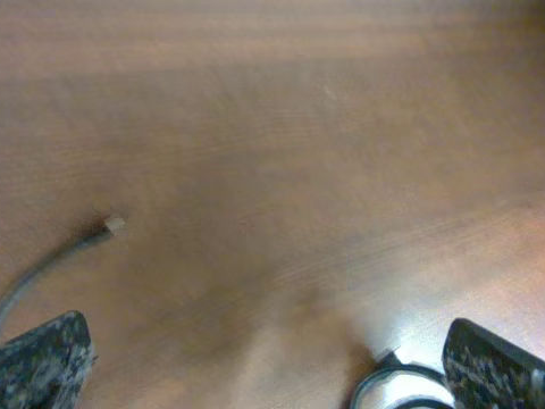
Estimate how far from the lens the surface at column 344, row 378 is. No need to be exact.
I'd estimate 0.34 metres.

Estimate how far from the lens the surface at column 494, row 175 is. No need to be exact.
I'd estimate 0.52 metres.

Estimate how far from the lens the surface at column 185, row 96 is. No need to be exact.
I'd estimate 0.37 metres.

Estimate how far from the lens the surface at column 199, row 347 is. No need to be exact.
I'd estimate 0.30 metres.

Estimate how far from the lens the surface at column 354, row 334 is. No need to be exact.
I'd estimate 0.36 metres.

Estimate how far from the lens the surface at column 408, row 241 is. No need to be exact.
I'd estimate 0.42 metres.

